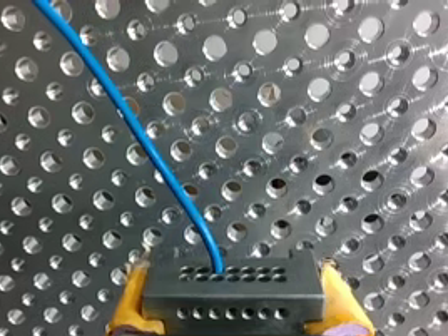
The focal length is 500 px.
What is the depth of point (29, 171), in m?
0.23
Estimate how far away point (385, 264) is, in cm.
23.0
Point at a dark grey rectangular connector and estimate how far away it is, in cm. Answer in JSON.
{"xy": [258, 300], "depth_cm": 12.2}
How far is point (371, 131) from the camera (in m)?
0.21
